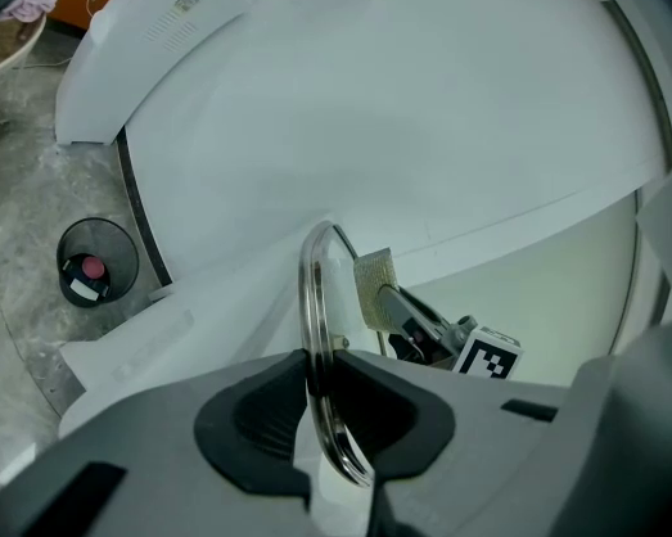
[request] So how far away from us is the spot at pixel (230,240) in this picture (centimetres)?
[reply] Looks like 54.2 cm.
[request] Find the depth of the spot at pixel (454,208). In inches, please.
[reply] 17.5 in, roughly.
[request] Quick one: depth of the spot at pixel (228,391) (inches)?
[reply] About 2.4 in from the camera.
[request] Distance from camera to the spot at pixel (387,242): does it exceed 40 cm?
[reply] Yes
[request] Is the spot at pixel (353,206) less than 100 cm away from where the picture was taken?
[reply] Yes
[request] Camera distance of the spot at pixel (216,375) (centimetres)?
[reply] That's 6.9 cm.
